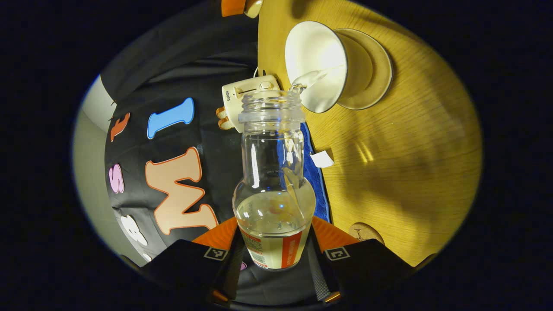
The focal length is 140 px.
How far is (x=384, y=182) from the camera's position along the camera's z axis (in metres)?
0.111

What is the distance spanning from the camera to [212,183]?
42.5 centimetres

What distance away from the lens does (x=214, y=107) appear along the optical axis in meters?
0.440

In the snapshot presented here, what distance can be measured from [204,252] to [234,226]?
47 millimetres

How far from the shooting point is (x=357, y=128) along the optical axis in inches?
5.18

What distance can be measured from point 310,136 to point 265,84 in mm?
185

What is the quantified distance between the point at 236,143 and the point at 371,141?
0.426m

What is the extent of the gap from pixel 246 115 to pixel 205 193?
0.434 meters

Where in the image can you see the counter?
[410,151]

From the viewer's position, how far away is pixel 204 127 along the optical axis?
445 mm

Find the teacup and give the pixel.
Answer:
[322, 65]

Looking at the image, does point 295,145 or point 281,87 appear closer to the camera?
point 295,145

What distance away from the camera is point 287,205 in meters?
0.083

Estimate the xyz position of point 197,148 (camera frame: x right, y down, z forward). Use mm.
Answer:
(-278, -43, 433)

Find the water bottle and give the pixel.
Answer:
(274, 181)

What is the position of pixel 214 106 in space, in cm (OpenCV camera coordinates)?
(-22.7, -22.0, 43.9)

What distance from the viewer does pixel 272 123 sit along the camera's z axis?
0.250 feet

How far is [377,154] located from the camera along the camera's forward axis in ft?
0.374

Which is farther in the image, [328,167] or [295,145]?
[328,167]

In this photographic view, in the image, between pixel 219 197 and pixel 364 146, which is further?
pixel 219 197
